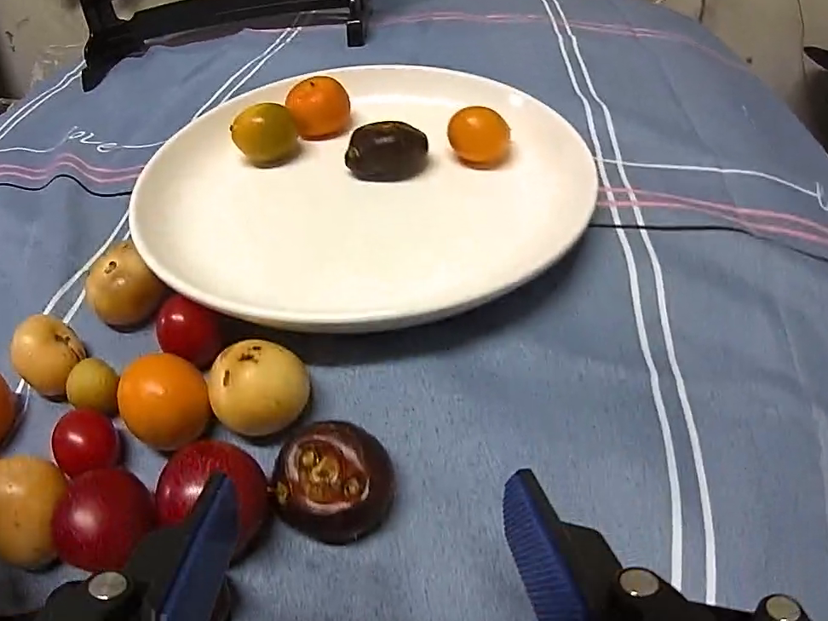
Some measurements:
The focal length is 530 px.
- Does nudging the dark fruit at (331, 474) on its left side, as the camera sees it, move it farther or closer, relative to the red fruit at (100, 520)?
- farther
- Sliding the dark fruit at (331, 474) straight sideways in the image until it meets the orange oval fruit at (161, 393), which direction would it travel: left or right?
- left
